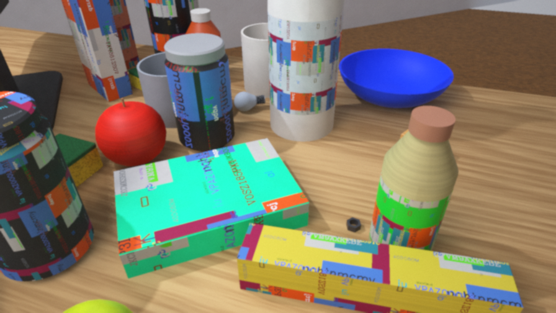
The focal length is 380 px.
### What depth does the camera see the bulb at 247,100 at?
The depth is 0.553 meters.

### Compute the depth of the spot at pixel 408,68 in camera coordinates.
It's roughly 0.638 meters from the lens.

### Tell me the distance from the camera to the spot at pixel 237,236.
0.356 meters or so.

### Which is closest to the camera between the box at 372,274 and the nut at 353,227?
That would be the box.

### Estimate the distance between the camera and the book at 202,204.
0.364 meters.

